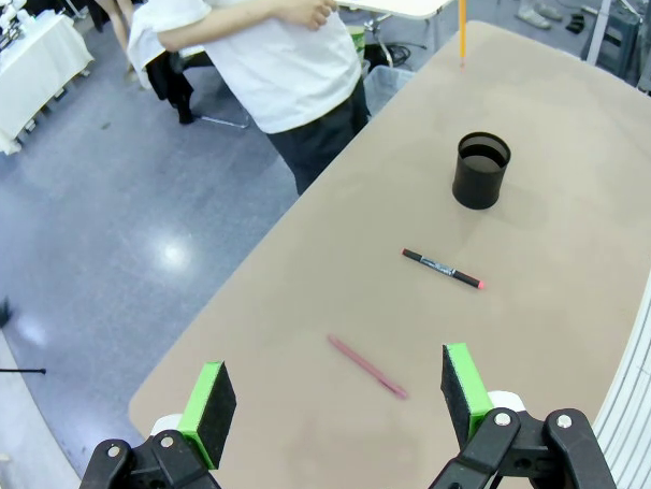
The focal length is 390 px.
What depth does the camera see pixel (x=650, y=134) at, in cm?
61.6 cm
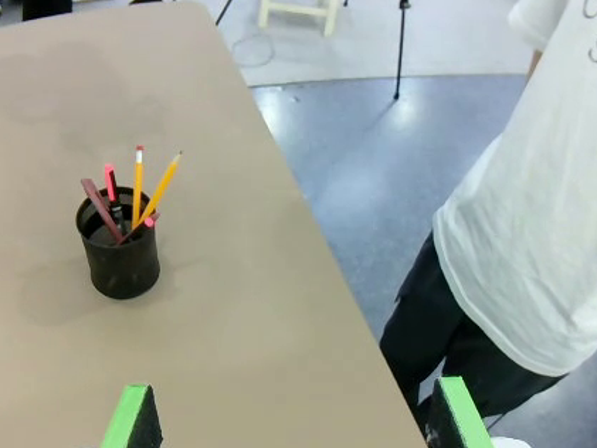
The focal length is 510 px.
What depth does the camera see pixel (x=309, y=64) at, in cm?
261.5 cm
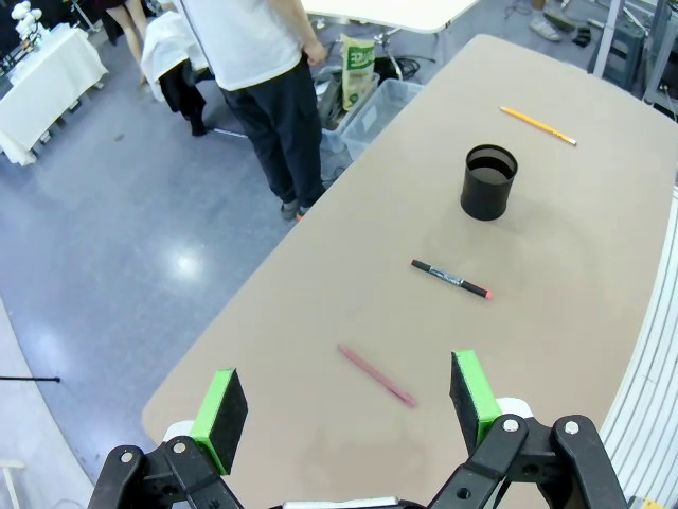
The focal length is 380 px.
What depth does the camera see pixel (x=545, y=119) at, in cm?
69.8 cm
